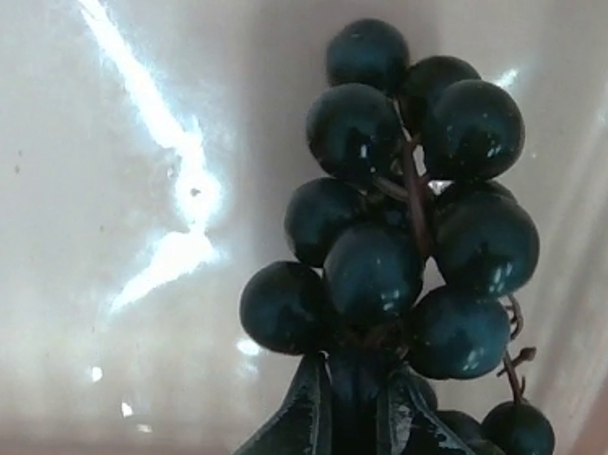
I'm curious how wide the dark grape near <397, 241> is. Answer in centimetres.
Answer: That'd be about 1.7 centimetres.
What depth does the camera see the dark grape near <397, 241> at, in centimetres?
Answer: About 11.8 centimetres.
